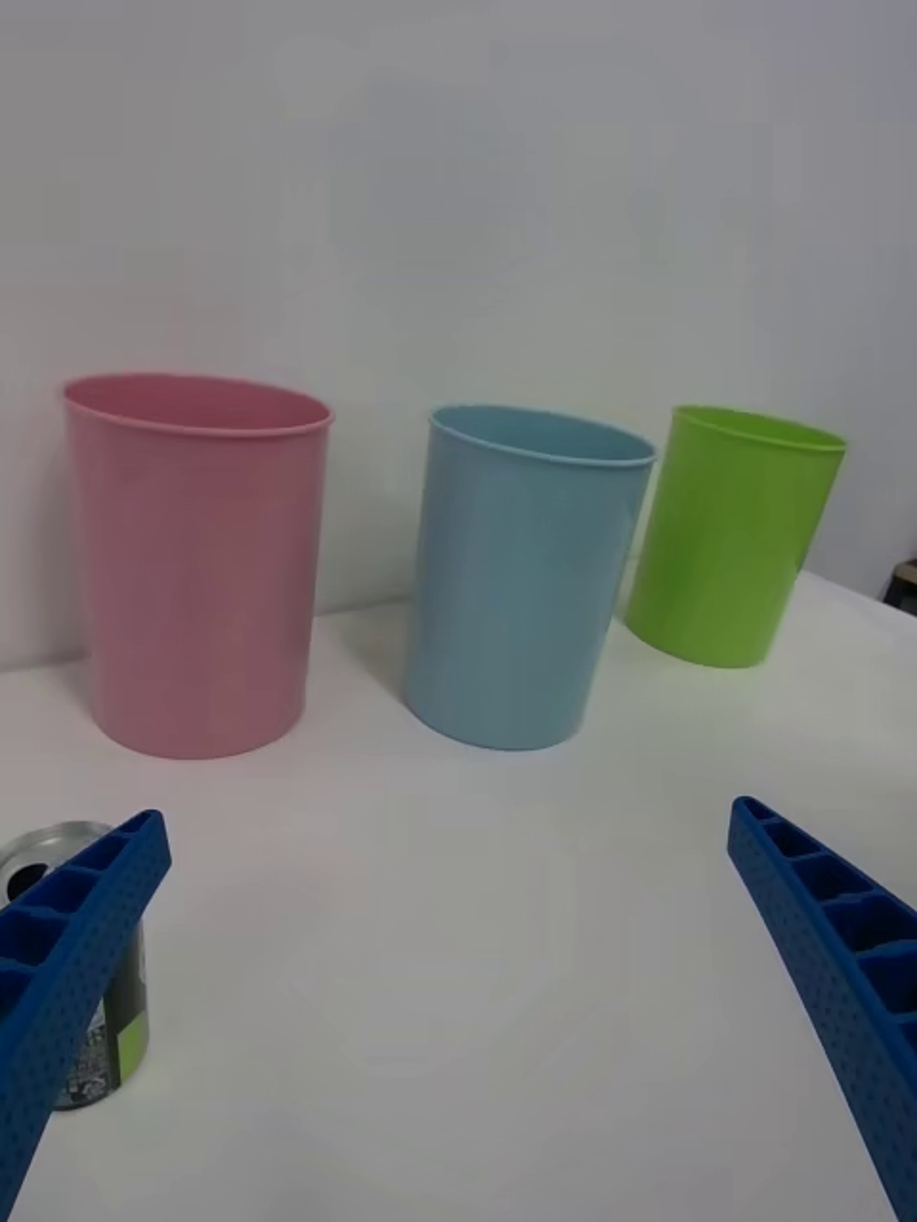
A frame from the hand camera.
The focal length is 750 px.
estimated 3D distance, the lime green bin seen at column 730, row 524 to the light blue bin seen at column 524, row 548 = 27.7 centimetres
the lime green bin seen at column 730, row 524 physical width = 14.6 centimetres
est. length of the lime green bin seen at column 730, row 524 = 26.7 centimetres
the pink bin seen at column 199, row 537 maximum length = 27.0 centimetres
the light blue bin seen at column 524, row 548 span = 26.6 centimetres
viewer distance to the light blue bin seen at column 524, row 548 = 48.9 centimetres
